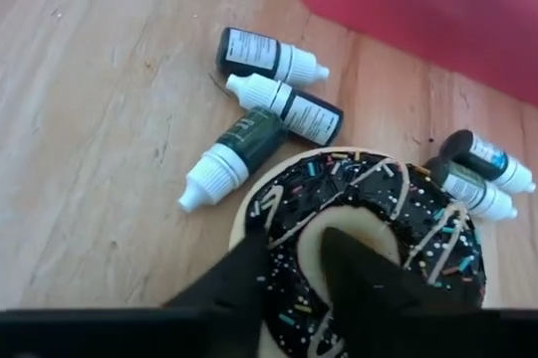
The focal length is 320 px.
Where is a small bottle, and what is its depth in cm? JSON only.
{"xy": [251, 54], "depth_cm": 12.9}
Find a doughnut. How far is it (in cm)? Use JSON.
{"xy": [344, 188], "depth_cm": 10.6}
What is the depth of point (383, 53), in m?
0.176
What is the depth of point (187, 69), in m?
0.137
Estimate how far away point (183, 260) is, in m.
0.115
